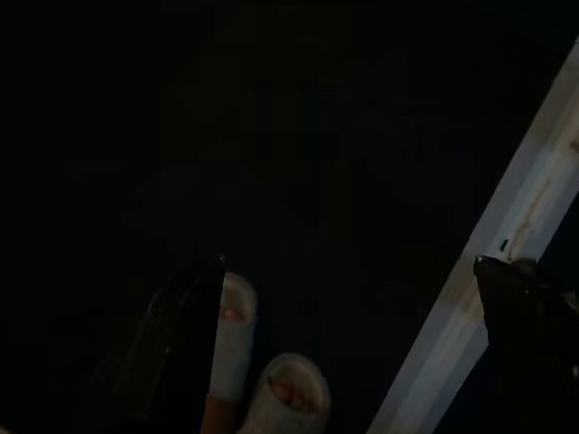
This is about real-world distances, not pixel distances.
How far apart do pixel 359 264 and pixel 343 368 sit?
0.449 ft

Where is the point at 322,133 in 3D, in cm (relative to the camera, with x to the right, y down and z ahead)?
(4.0, -10.0, 58.8)

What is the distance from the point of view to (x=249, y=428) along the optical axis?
22.17 inches

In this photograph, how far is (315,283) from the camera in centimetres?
61.5

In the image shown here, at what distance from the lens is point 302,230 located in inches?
24.08

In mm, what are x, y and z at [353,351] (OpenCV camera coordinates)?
(80, 168, 612)

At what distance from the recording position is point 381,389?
1.992 ft

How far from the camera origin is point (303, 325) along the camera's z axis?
0.628 metres

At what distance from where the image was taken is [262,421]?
56.2 cm

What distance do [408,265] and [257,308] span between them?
203 millimetres

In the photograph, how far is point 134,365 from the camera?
0.072 metres

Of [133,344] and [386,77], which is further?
[386,77]

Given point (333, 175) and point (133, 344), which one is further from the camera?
point (333, 175)

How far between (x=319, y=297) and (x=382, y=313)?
3.17 inches

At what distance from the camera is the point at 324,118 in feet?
1.922

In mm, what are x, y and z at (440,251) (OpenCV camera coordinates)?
(175, 39, 561)

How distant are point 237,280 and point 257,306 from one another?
45 mm

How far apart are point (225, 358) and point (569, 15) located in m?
0.530

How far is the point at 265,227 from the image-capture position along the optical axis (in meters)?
0.626

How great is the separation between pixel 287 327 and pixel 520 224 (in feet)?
1.009
